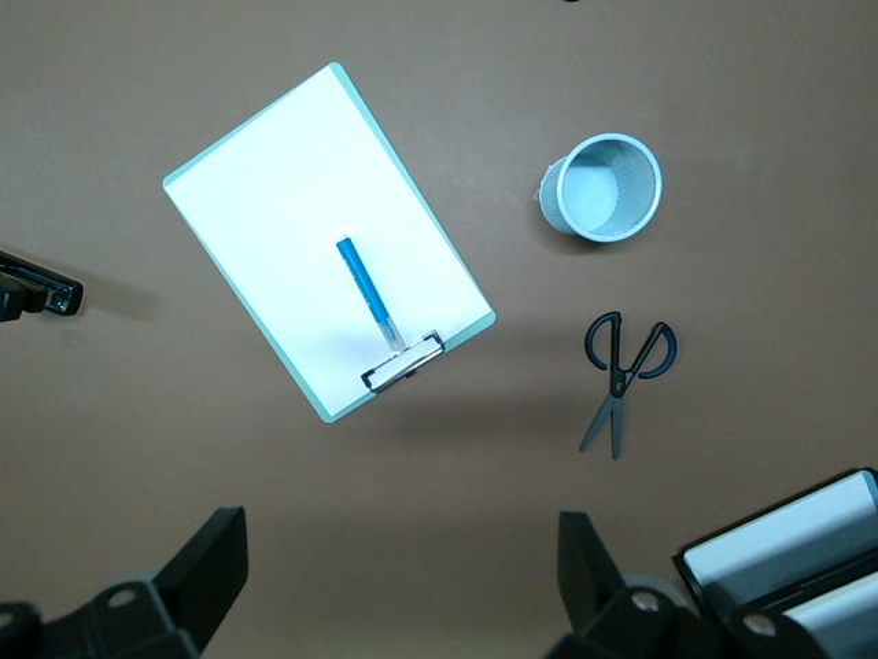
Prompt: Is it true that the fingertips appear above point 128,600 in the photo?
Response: Yes.

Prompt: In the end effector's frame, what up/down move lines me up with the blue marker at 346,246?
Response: Up by 10.2 centimeters.

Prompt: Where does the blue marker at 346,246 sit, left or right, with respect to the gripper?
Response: Left.

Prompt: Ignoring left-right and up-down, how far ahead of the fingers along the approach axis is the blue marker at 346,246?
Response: 39.3 centimeters.

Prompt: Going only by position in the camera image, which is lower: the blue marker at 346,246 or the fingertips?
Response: The fingertips.

